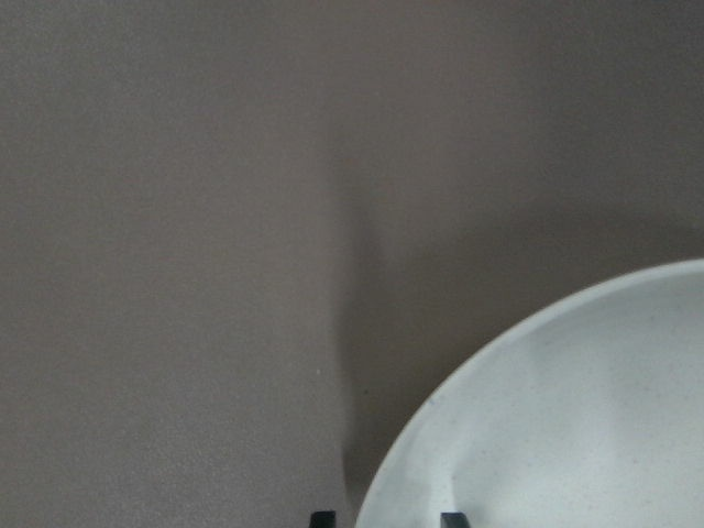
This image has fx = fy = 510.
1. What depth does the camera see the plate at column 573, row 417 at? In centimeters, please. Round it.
Approximately 15 centimeters.
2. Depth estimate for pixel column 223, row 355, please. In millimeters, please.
Approximately 161 millimeters.
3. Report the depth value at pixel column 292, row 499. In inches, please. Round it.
Approximately 7 inches.
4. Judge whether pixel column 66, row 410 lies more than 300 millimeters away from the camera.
Nope.
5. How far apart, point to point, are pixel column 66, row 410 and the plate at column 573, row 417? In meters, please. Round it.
Approximately 0.16 meters.
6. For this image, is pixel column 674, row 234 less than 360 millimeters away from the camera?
Yep.
